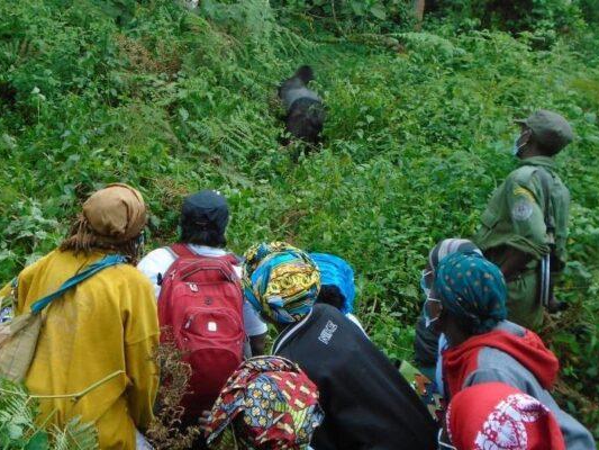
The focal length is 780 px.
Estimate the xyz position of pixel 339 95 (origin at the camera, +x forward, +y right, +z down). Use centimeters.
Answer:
(967, 50, -162)

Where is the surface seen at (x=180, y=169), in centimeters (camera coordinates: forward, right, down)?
(695, -107, -50)

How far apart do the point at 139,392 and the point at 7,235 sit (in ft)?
8.93

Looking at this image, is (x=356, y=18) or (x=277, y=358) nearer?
(x=277, y=358)

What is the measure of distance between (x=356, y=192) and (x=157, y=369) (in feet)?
13.3

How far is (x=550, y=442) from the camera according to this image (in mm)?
2445

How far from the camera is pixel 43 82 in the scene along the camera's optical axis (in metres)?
7.51

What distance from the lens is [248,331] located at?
13.4 ft

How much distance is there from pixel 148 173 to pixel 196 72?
2.91 meters

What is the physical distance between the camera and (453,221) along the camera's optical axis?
6.83 meters

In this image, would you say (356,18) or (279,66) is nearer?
(279,66)

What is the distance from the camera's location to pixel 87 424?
2948 millimetres

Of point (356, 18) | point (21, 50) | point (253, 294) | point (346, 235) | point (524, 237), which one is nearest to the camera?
point (253, 294)

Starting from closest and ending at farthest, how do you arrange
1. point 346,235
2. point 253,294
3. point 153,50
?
point 253,294
point 346,235
point 153,50

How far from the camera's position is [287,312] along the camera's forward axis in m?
3.16

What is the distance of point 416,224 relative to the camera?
6.78 meters

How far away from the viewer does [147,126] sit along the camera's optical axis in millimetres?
7502

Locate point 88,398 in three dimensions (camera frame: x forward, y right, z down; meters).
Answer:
(3.08, -0.84, 0.69)

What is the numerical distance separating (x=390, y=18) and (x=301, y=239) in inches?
373

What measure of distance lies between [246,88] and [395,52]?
432cm

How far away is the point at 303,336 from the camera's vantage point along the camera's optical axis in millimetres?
3110

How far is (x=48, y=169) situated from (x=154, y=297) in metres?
3.44

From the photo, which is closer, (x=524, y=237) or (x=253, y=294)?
(x=253, y=294)
